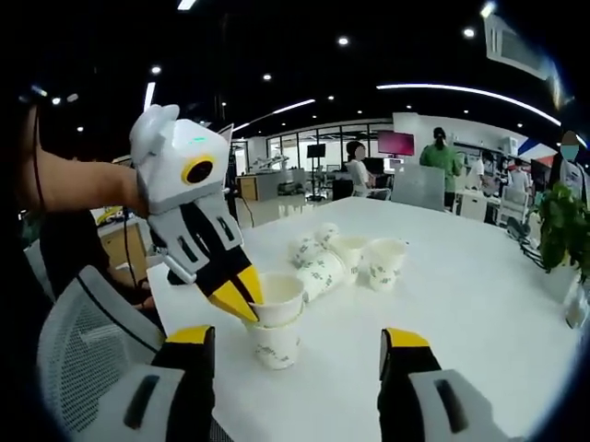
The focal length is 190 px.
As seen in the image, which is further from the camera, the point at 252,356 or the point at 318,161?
the point at 318,161

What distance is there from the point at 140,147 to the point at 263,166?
5391 millimetres

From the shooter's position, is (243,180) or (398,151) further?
(243,180)

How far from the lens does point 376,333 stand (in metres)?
0.241

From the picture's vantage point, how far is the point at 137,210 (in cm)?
14.9

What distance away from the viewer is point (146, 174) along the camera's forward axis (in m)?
0.111

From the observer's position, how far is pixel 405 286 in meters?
0.335

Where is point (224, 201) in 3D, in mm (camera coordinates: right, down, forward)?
(-73, -35, 185)

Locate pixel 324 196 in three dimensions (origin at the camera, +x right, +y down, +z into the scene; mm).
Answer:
(749, -1036, 4968)

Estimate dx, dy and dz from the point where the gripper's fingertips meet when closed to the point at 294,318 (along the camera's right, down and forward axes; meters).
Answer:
(-0.013, 0.023, 0.046)

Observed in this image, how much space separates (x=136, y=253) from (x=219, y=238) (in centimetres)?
174.5

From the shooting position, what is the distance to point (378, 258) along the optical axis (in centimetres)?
31.2

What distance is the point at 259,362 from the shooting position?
0.692ft

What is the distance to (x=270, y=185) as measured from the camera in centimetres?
500.6

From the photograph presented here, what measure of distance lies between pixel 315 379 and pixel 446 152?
2.492 m

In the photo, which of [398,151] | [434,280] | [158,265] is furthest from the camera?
[398,151]

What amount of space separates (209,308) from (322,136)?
588.4cm

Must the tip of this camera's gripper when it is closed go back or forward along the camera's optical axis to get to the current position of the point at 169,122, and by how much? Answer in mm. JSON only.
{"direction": "back", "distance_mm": 21}

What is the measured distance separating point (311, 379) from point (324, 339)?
69mm

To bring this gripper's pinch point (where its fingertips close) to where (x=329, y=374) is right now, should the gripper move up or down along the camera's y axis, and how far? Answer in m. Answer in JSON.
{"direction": "down", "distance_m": 0.112}

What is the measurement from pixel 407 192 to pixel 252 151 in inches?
199.56

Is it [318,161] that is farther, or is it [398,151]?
[318,161]

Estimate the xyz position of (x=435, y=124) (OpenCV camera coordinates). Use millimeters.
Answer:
(3399, -2727, 3233)

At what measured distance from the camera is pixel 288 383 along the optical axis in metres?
0.181

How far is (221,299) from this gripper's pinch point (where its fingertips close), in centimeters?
7.5

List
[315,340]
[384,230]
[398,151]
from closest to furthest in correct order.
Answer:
[315,340] < [384,230] < [398,151]

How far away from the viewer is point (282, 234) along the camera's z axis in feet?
2.120
